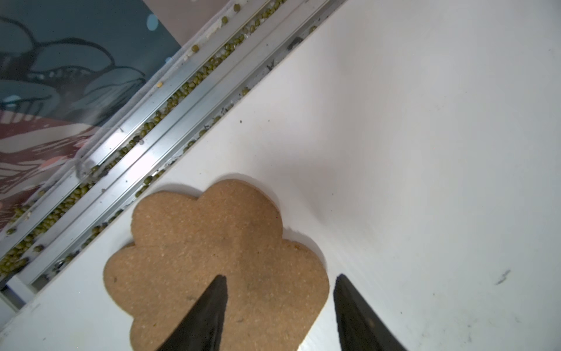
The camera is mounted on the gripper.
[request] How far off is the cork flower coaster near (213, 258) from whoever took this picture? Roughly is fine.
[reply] approximately 0.11 m
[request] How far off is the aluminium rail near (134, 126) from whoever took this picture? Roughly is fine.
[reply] approximately 0.16 m
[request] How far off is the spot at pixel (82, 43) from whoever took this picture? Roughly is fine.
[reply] approximately 0.10 m
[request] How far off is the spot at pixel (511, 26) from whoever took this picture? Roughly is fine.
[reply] approximately 0.11 m
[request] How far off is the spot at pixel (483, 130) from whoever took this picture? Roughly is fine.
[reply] approximately 0.12 m
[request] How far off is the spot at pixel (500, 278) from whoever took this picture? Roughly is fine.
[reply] approximately 0.13 m
